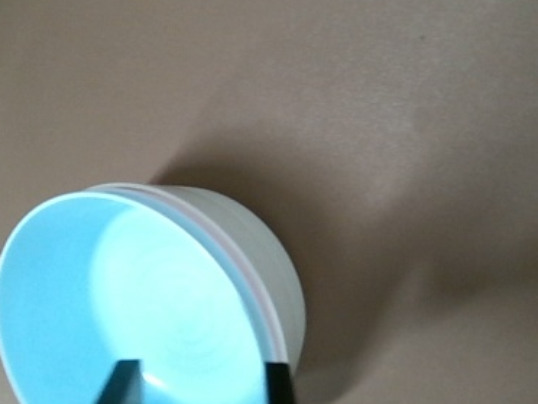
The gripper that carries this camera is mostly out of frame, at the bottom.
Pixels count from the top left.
1. Is the fingertip distance to the light blue bowl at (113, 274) shorter than 5 cm? Answer yes or no.
no
